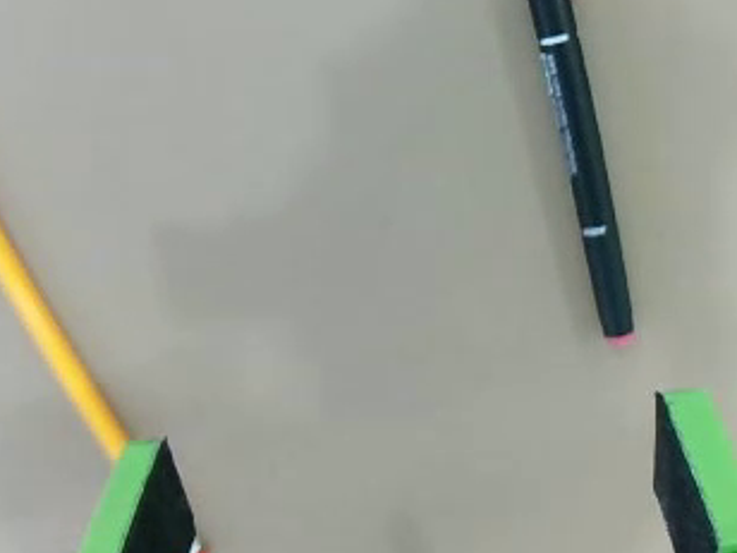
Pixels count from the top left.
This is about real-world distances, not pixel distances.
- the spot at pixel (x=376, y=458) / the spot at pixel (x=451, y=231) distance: 7.7 cm
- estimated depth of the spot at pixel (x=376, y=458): 26.7 cm
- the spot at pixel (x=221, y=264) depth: 25.1 cm
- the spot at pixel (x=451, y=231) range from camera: 24.1 cm
